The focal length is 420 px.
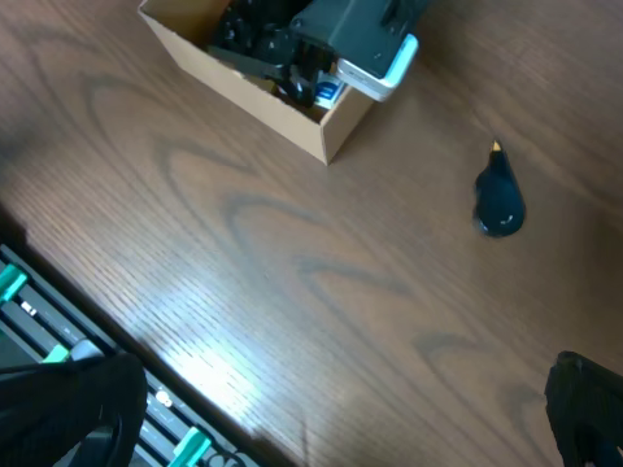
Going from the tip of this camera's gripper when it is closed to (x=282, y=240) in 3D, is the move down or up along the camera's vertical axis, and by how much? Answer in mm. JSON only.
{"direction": "up", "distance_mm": 27}

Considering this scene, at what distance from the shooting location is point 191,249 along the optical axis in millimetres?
431

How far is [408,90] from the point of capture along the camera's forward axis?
1.431 feet

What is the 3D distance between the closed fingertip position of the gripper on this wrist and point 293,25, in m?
0.234

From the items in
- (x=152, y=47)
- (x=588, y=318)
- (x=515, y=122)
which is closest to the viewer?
(x=588, y=318)

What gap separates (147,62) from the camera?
0.463 meters

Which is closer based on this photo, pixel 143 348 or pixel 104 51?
pixel 143 348

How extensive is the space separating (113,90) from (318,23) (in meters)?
0.299

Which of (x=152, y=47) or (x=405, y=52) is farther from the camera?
(x=152, y=47)

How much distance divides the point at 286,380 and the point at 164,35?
33.5 centimetres

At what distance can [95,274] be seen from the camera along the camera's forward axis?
43.6 cm

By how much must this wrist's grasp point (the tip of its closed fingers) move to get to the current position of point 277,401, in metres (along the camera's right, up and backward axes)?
(-0.038, -0.126, -0.309)

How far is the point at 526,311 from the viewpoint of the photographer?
39.5cm

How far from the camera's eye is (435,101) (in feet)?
1.418

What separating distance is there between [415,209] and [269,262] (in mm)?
156

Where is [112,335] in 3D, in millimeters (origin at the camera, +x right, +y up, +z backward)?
(-194, -100, -426)

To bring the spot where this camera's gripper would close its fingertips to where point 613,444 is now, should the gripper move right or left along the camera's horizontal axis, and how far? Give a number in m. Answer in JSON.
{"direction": "right", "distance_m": 0.044}

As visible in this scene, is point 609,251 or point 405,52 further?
point 609,251

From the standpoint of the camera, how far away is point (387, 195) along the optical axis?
42.2 cm

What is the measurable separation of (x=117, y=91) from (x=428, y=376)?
0.435 m

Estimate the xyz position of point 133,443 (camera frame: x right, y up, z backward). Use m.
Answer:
(-0.040, -0.048, -0.098)

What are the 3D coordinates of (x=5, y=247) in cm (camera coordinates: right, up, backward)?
(-29.6, -1.3, -42.8)

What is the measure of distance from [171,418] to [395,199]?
0.296 metres

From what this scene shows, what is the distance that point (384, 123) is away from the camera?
433 millimetres

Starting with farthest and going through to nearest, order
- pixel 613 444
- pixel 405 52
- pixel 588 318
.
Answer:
pixel 588 318, pixel 405 52, pixel 613 444

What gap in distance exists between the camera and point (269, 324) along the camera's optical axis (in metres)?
0.414

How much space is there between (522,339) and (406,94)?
0.273m
